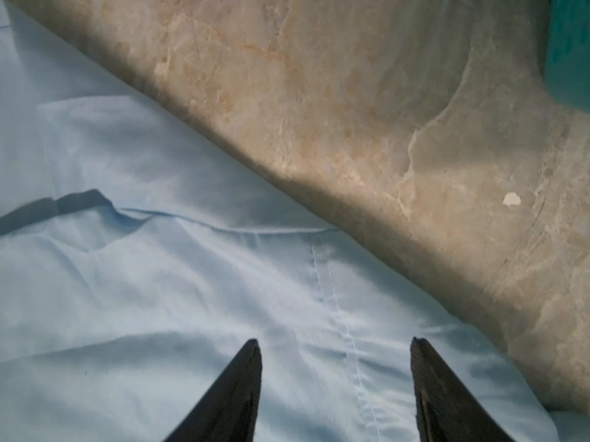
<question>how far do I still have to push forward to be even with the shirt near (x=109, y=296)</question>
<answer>Something like 8.4cm.</answer>
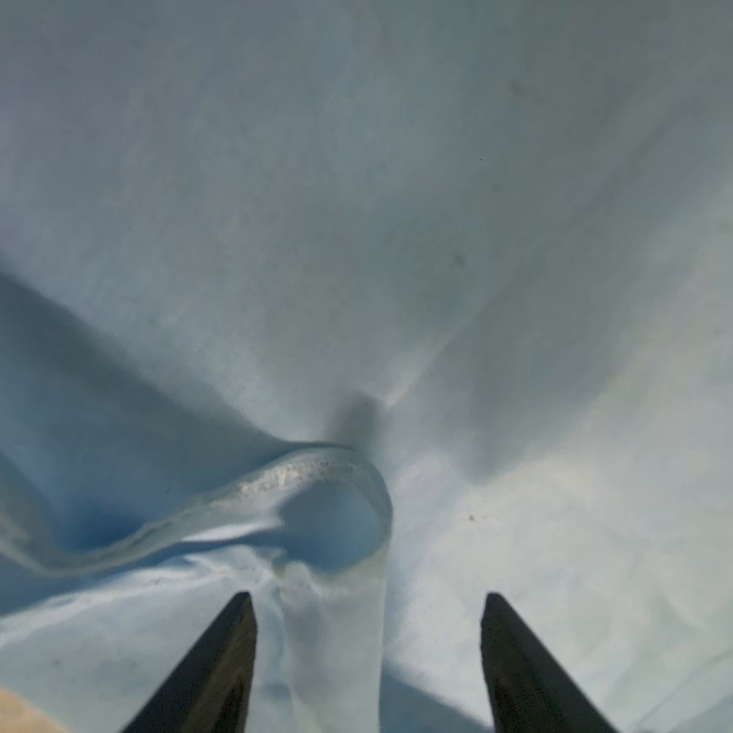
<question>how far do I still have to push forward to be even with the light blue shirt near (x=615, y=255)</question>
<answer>Something like 4.1cm.</answer>
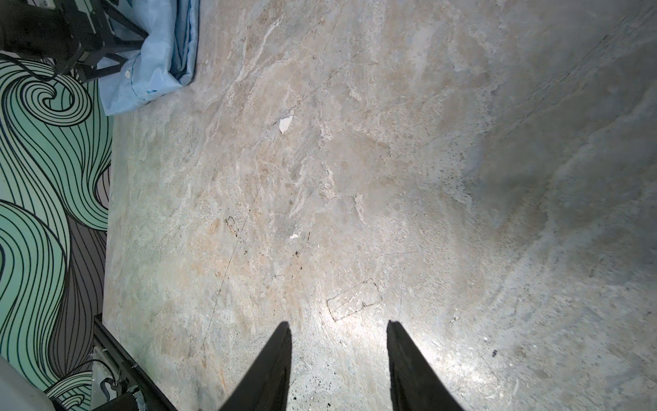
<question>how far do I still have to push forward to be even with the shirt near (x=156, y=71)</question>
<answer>Something like 32.2cm.</answer>
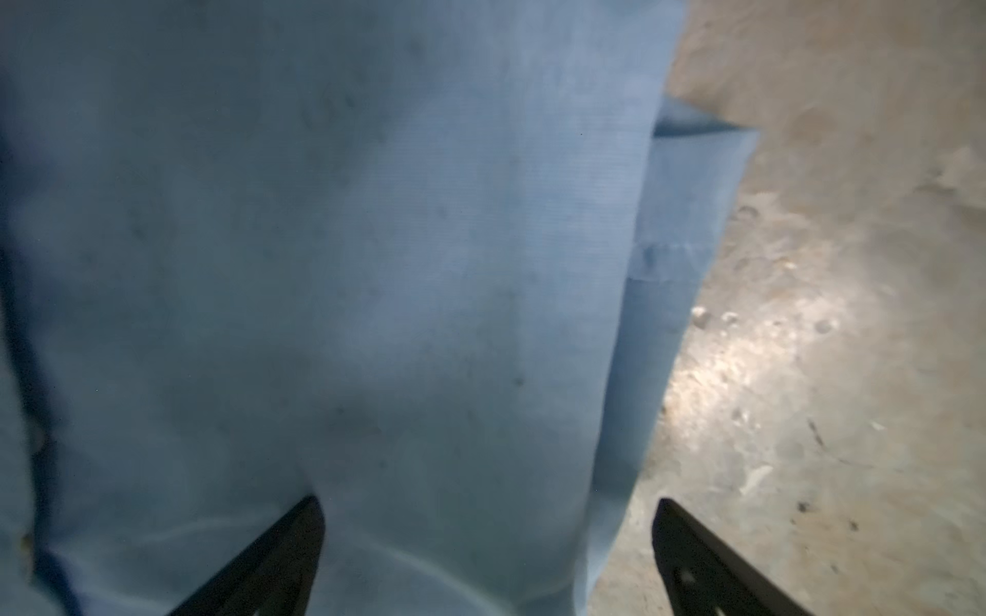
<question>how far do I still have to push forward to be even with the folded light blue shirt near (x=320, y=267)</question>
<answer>Something like 1.5cm.</answer>
